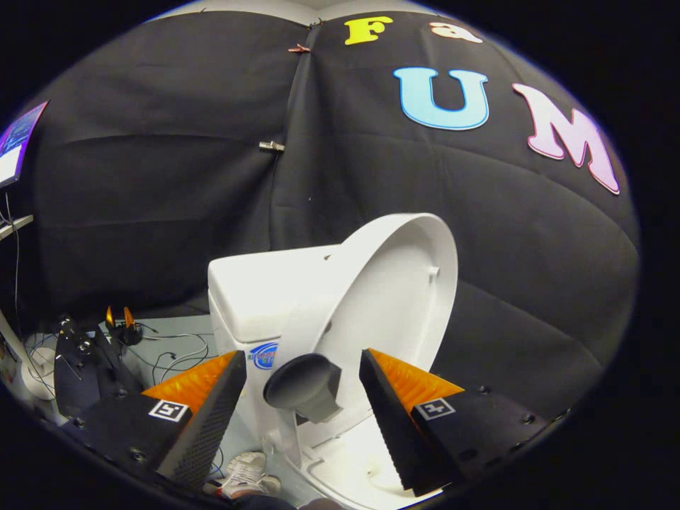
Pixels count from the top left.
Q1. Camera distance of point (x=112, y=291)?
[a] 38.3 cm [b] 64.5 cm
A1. [b]

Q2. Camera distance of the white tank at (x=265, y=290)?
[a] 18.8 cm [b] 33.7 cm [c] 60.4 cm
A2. [a]

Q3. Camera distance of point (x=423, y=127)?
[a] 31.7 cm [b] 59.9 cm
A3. [b]

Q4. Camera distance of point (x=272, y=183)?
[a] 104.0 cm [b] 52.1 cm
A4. [a]

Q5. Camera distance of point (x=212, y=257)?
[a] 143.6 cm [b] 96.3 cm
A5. [b]

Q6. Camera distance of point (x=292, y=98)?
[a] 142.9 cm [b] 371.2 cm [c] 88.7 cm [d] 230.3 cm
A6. [c]

